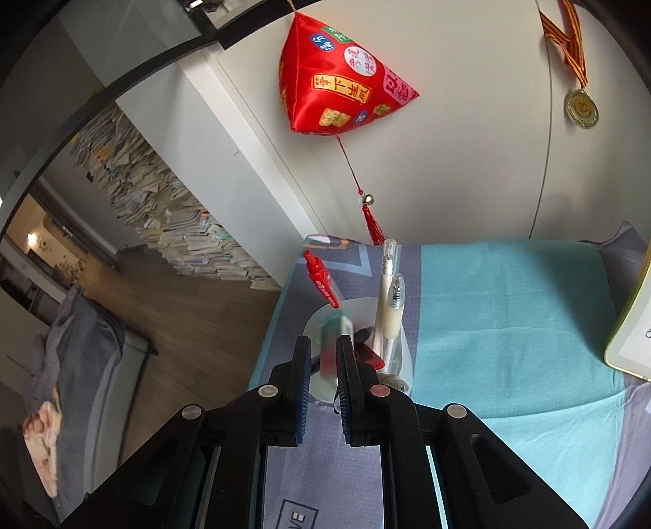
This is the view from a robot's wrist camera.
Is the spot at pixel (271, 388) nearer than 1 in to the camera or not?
No
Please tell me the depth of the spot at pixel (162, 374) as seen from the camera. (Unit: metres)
1.087 m
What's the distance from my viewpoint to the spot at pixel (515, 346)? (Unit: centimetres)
17.7 cm
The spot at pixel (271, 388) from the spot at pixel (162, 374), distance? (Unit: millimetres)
1406 mm
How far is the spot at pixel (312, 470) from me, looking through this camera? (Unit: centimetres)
19.0 cm
